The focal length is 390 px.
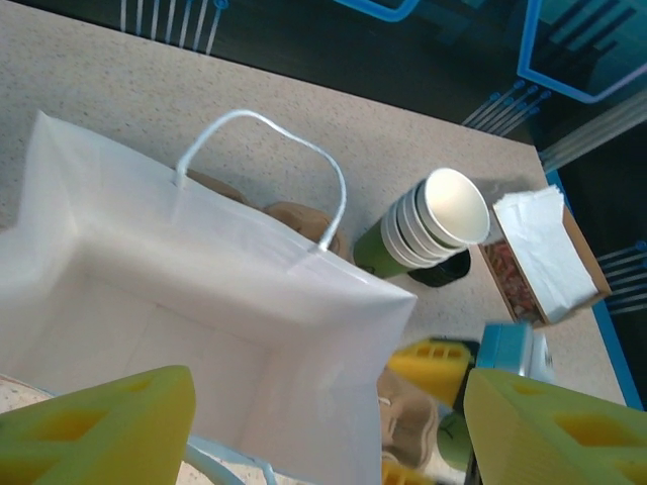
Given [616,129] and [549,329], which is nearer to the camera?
[549,329]

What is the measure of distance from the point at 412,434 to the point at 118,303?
1.168 feet

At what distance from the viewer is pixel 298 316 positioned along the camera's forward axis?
0.995 ft

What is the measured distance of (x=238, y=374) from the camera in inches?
16.61

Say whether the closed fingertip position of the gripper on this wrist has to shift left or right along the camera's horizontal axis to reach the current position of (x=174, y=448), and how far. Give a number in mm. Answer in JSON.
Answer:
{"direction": "left", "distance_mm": 33}

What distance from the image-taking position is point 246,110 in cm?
53.8

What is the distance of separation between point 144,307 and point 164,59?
1.126 feet

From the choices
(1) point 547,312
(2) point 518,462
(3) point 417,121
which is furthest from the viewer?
(3) point 417,121

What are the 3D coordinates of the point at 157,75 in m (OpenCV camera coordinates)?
(-0.220, -0.221, 0.517)

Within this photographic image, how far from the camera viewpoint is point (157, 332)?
15.81 inches

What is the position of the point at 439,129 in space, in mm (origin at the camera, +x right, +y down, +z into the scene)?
(221, -214, 750)

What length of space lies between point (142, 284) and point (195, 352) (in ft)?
0.32

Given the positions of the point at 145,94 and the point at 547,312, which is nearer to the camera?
the point at 145,94

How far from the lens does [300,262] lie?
22.9cm

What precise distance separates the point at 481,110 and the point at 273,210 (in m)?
0.54

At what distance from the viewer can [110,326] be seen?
1.263ft

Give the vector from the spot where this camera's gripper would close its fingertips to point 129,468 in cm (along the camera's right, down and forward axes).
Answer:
(-3.4, 0.4, -2.7)

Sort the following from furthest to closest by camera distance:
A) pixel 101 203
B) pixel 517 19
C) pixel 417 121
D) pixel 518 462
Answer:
1. pixel 417 121
2. pixel 517 19
3. pixel 101 203
4. pixel 518 462

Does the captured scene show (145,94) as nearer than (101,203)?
No

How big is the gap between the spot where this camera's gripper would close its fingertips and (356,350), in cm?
17.1

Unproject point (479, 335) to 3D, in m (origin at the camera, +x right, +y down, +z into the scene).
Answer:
(0.238, 0.144, 0.598)

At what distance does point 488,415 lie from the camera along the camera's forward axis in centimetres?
8.1

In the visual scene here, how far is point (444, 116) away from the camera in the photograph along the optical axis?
2.494 feet

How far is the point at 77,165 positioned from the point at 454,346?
0.891ft

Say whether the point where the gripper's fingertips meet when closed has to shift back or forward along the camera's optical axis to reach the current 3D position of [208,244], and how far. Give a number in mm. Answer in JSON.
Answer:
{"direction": "forward", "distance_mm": 149}

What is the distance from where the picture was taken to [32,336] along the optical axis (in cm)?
35.3

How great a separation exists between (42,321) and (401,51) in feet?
1.91
